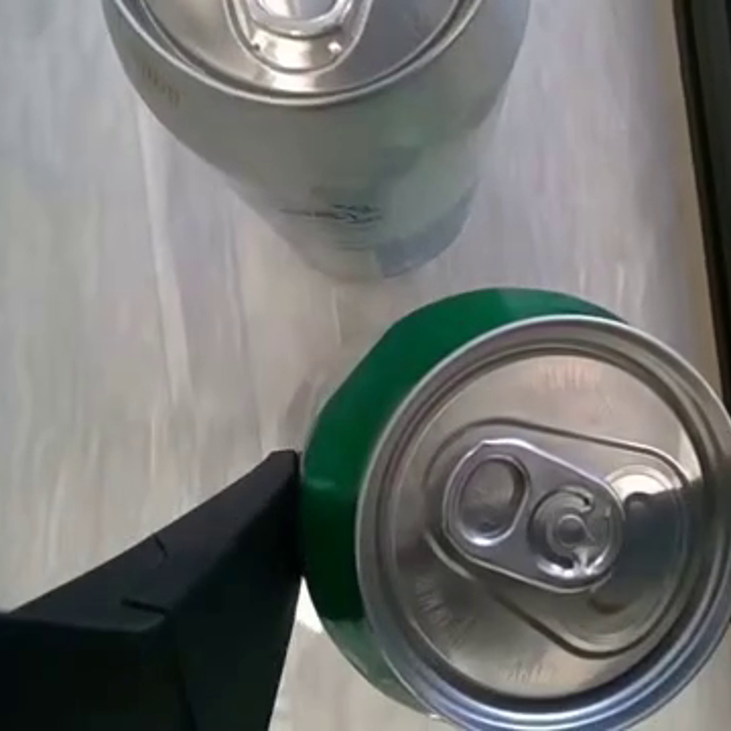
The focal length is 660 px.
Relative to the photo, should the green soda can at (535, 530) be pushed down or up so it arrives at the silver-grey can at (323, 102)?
up
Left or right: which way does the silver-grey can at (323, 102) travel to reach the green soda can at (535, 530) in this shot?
right
